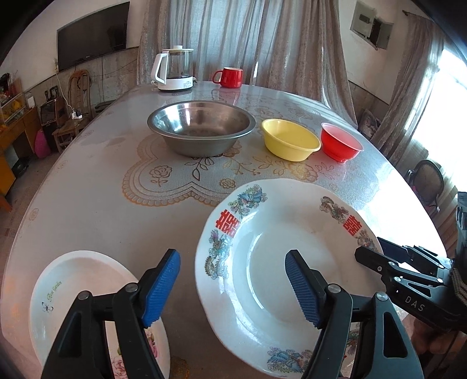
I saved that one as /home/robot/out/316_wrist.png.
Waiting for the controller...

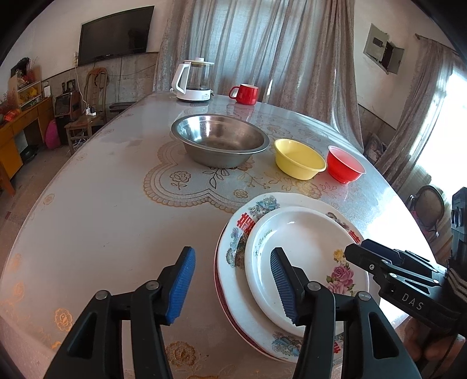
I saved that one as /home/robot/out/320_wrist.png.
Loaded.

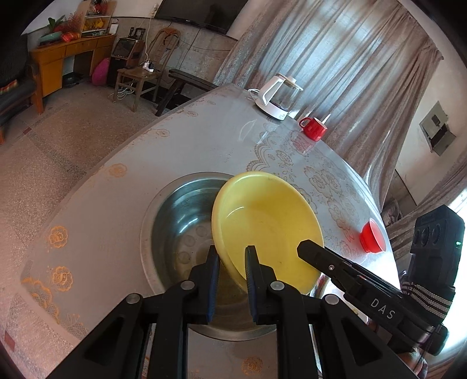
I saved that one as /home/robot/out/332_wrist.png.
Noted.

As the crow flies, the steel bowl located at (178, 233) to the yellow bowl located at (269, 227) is 97 millimetres.
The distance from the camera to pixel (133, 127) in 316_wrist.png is 324 millimetres.
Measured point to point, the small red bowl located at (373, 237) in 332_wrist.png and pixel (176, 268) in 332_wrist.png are 474 millimetres apart.
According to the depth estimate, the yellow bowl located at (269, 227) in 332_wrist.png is 178 millimetres from the camera.
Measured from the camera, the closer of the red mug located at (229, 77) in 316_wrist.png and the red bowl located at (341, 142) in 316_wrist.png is the red bowl.
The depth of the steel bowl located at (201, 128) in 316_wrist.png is 314 millimetres.
